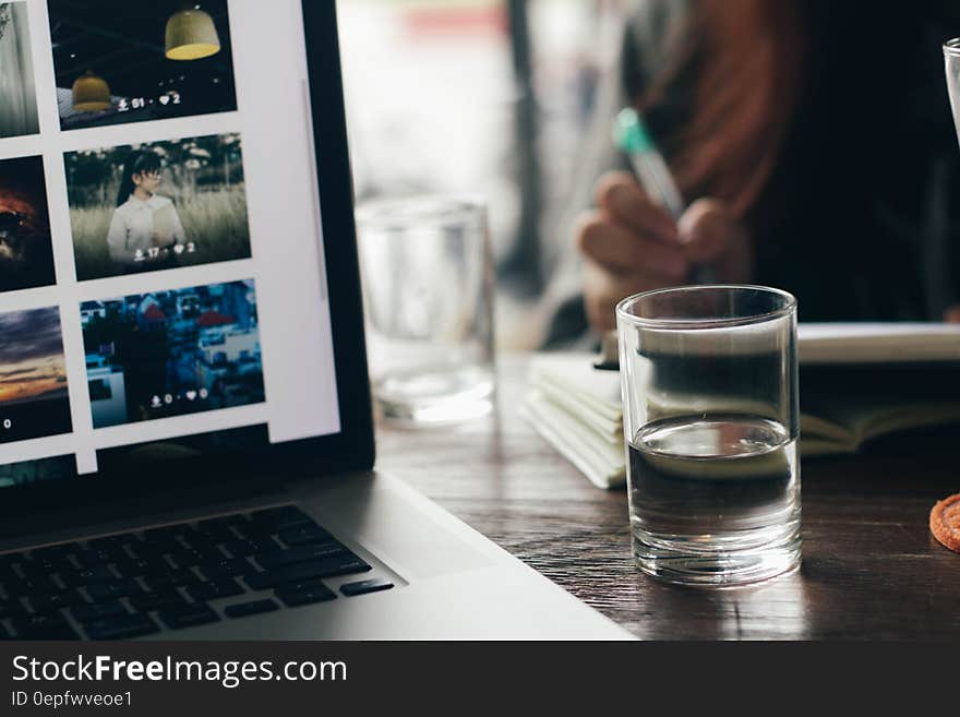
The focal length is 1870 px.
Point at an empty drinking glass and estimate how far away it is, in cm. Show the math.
Position in the image: (429, 306)
Endpoints: (420, 196), (438, 421)
Span in pixels = √((438 − 420)² + (421 − 196)²) = 226 px
Real span ≈ 10.3 cm
Depth = focal length × real span ÷ span in pixels = 1870 × 10.3 ÷ 226 = 85.2 cm
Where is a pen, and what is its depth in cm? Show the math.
Position in the image: (652, 172)
Endpoints: (622, 111), (709, 282)
Span in pixels = √((709 − 622)² + (282 − 111)²) = 192 px
Real span ≈ 10.1 cm
Depth = focal length × real span ÷ span in pixels = 1870 × 10.1 ÷ 192 = 98.4 cm
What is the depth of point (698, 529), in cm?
60.2
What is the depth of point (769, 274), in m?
1.07
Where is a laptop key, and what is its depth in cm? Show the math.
Position in the image: (307, 571)
Endpoints: (247, 582), (364, 562)
Span in pixels = √((364 − 247)² + (582 − 562)²) = 119 px
Real span ≈ 3.9 cm
Depth = focal length × real span ÷ span in pixels = 1870 × 3.9 ÷ 119 = 61.3 cm
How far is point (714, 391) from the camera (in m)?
0.61
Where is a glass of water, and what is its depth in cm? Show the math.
Position in the image: (712, 432)
Endpoints: (704, 286), (719, 583)
Span in pixels = √((719 − 704)² + (583 − 286)²) = 297 px
Real span ≈ 9.7 cm
Depth = focal length × real span ÷ span in pixels = 1870 × 9.7 ÷ 297 = 61.1 cm
